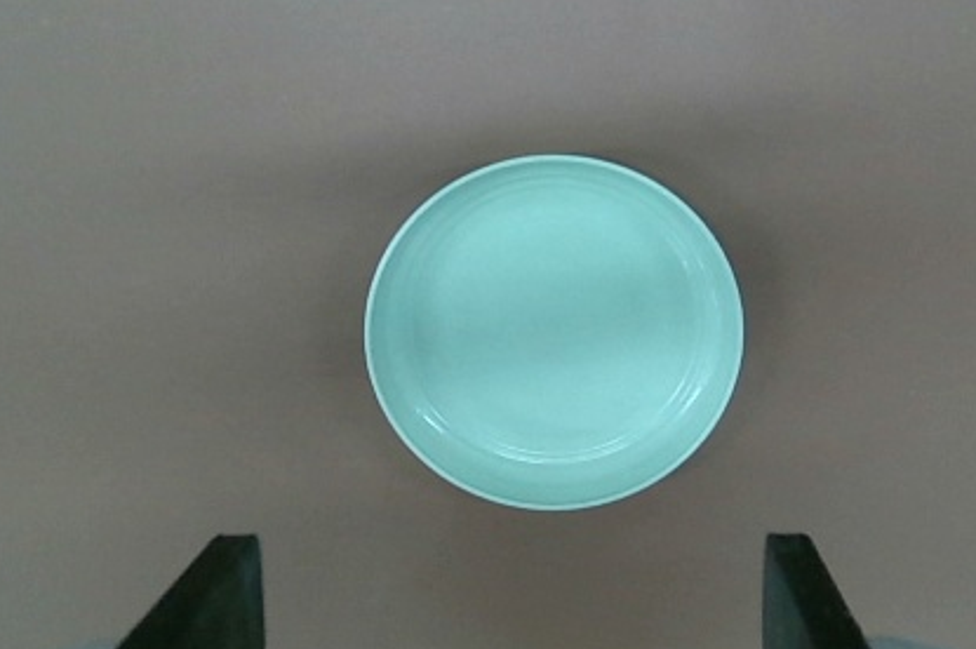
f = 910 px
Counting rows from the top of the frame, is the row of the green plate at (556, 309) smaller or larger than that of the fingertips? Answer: smaller
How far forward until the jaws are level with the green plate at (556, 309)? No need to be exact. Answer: ~13 inches
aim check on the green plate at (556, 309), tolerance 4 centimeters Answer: yes
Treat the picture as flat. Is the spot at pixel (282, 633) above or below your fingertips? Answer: below
